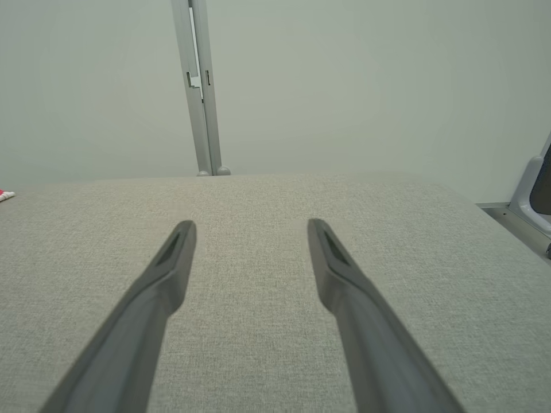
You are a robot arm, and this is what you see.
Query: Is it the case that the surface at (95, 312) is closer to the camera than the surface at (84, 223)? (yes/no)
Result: Yes
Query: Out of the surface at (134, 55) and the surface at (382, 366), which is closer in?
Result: The surface at (382, 366)
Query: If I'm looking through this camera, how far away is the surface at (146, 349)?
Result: 6.1 cm
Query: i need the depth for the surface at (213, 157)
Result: 77.4 cm
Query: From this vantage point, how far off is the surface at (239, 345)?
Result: 20.7 cm
